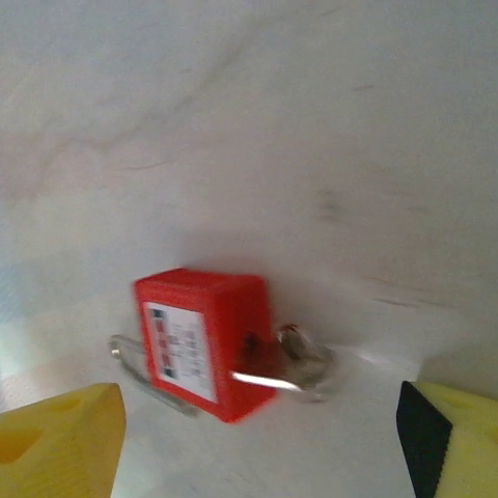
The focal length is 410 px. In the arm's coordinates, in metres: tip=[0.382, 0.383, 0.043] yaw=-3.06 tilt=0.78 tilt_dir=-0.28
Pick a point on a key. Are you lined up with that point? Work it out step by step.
Key: pixel (301, 358)
Spot straight below the gripper: (306, 375)
Gap right in the picture ≈ -0.004 m
Gap up in the picture ≈ 0.001 m
Picture right, in the arm's axes = (cos(yaw), sin(yaw)) = (cos(-3.06), sin(-3.06)) = (-0.997, -0.082)
Picture up, in the arm's axes = (-sin(yaw), cos(yaw)) = (0.082, -0.997)
Move = gap right × picture right + gap up × picture up = -0.004 × (-0.997, -0.082) + 0.001 × (0.082, -0.997) = (0.004, -0.001) m
Target = tip + move = (0.382, 0.383) + (0.004, -0.001) = (0.386, 0.382) m
Length of the move = √(0.004² + (-0.001)²) = 0.004 m
Lined up (within 0.02 m)? 0.004 < 0.02, so yes
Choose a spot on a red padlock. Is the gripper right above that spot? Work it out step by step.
Red padlock: pixel (199, 337)
Spot straight below the gripper: (306, 375)
Gap right in the picture ≈ -0.028 m
Gap up in the picture ≈ 0.006 m
Picture right, in the arm's axes = (cos(yaw), sin(yaw)) = (cos(-3.06), sin(-3.06)) = (-0.997, -0.082)
Picture up, in the arm's axes = (-sin(yaw), cos(yaw)) = (0.082, -0.997)
Move = gap right × picture right + gap up × picture up = -0.028 × (-0.997, -0.082) + 0.006 × (0.082, -0.997) = (0.028, -0.004) m
Target = tip + move = (0.382, 0.383) + (0.028, -0.004) = (0.410, 0.379) m
Length of the move = √(0.028² + (-0.004)²) = 0.028 m
Lined up (within 0.02 m)? 0.028 ≥ 0.02, so no
